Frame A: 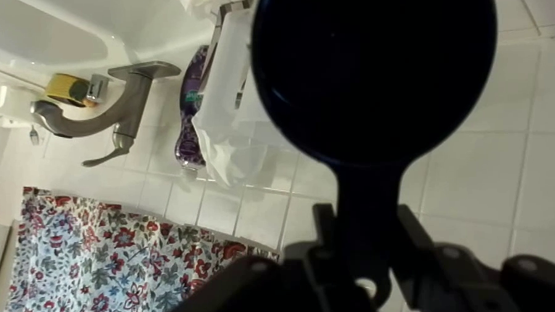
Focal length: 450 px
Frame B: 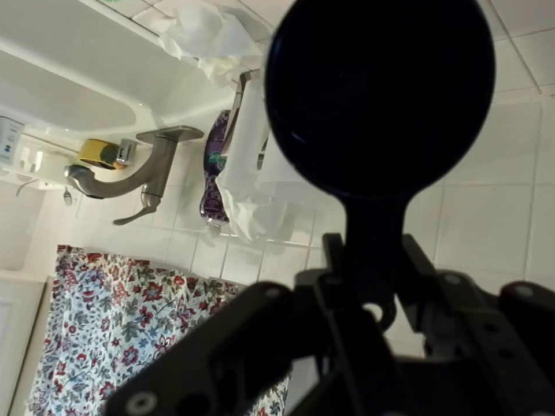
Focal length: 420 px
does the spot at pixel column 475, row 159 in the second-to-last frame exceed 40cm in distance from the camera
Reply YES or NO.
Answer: YES
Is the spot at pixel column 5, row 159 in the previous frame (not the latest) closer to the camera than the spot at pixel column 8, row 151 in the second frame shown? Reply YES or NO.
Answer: NO
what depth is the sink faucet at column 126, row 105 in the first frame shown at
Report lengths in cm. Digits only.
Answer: 95.7
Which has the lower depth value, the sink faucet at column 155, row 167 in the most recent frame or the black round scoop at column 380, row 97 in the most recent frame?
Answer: black round scoop
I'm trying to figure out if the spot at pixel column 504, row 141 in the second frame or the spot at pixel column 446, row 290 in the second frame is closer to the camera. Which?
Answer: spot at pixel column 446, row 290 in the second frame
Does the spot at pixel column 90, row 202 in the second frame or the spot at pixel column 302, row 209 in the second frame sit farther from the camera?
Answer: spot at pixel column 90, row 202 in the second frame
